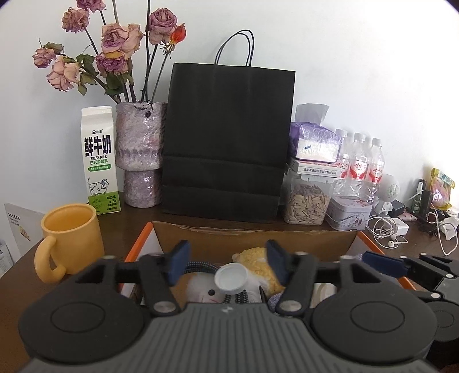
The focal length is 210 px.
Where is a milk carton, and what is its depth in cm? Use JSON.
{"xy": [99, 161], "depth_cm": 38.3}
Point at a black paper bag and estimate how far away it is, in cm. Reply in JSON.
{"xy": [228, 141], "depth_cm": 42.2}
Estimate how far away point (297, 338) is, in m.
0.045
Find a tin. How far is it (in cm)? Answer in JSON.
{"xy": [348, 214], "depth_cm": 43.7}
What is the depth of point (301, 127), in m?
0.379
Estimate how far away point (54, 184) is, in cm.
58.1
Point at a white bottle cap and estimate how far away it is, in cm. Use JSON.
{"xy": [231, 277], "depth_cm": 19.1}
